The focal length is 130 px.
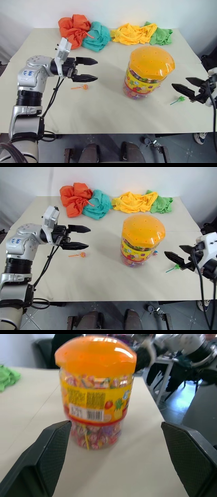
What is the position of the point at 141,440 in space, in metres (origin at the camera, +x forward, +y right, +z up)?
(0.345, 0.087, -0.062)

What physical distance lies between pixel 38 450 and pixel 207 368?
432mm

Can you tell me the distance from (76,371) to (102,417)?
0.283 ft

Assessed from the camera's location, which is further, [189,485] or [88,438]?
[88,438]

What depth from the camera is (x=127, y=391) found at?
22.3 centimetres

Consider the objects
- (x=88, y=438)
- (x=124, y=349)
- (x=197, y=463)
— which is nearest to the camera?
(x=197, y=463)

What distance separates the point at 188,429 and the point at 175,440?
1.2cm

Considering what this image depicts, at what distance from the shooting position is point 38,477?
0.06m

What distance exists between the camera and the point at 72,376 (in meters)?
0.20

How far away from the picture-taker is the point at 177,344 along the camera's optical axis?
328 millimetres

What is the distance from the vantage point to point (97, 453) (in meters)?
0.30

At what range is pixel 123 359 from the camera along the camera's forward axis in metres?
0.18

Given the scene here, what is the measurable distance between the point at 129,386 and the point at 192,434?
0.535 feet

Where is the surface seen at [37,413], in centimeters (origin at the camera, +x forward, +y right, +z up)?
(39.9, -21.3, 0.7)

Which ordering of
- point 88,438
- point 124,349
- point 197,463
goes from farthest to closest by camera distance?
point 88,438
point 124,349
point 197,463

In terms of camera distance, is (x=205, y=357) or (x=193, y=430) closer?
(x=193, y=430)

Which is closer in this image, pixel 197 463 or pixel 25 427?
pixel 197 463

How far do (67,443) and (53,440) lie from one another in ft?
0.08

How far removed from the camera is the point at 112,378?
192 mm

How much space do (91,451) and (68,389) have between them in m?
0.15

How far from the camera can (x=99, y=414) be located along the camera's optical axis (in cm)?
22.7

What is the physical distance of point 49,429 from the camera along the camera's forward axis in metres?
0.07

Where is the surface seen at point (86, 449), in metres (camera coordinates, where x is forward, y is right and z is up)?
(0.302, -0.050, -0.075)
